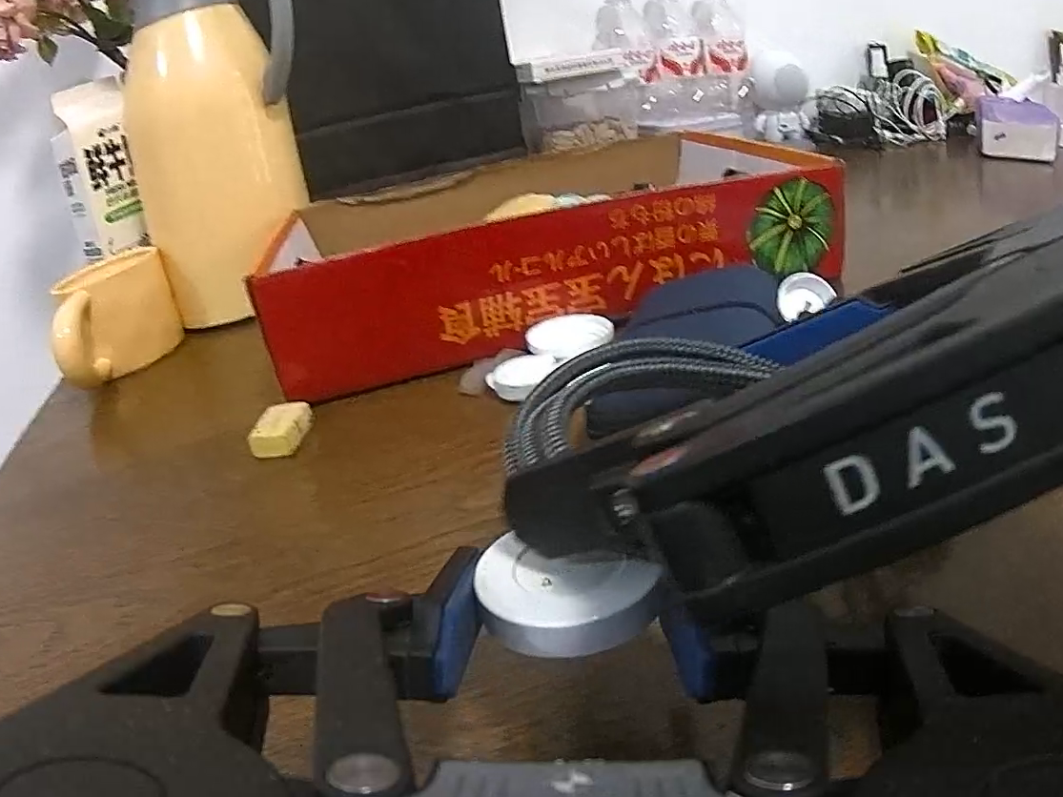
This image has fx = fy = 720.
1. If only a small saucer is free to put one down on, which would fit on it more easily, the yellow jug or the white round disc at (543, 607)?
the white round disc
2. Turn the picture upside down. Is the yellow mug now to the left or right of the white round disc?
right
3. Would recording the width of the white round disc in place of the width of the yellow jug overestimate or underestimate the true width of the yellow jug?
underestimate
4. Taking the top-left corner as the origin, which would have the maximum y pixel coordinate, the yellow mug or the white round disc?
the white round disc
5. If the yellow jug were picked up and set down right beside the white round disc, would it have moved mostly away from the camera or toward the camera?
toward the camera
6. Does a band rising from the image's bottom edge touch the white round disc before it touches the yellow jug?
yes
